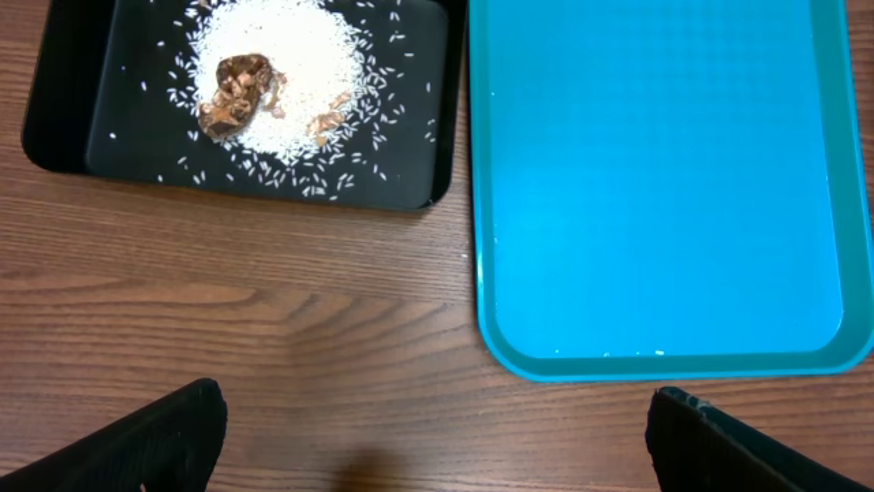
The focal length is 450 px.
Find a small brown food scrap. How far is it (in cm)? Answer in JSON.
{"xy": [243, 73], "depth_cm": 29.8}
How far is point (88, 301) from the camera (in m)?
0.304
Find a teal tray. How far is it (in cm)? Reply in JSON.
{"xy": [672, 223], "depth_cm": 34.0}
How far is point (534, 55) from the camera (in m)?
0.345
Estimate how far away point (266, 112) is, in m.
0.320
